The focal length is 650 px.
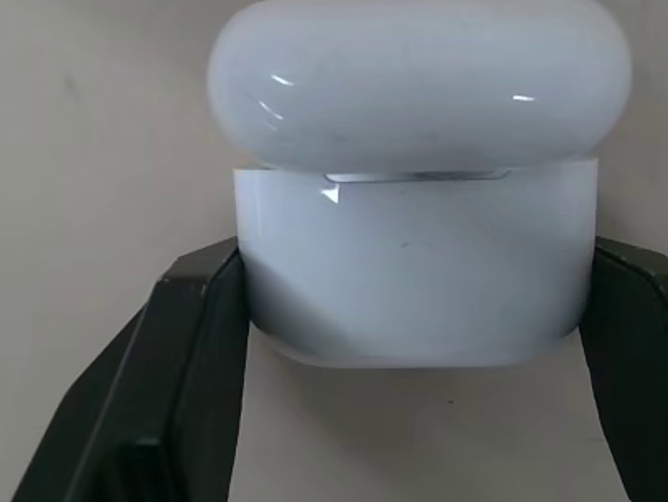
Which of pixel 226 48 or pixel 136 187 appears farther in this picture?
pixel 136 187

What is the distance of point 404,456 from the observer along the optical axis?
91mm

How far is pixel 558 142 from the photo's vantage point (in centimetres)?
7.3

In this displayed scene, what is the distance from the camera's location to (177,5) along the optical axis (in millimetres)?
103

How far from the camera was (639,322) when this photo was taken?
0.075 meters

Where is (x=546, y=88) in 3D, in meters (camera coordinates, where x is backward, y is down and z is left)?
(-0.070, -0.018, -0.023)

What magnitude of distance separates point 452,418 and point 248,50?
57 mm

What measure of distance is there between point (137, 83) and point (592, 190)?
0.072 meters

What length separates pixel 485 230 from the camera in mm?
80

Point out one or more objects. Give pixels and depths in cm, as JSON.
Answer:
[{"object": "white case", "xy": [414, 265], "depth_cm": 8.2}]

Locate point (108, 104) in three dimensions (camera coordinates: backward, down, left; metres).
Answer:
(-0.107, -0.024, 0.037)

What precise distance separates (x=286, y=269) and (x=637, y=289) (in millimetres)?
43

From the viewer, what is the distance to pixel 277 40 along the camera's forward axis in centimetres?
7.2

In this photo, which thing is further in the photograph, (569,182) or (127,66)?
(127,66)

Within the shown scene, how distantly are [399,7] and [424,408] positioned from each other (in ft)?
0.179

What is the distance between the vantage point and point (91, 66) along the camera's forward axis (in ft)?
0.353

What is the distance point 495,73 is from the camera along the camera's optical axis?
0.229 ft

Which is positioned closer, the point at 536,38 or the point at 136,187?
the point at 536,38
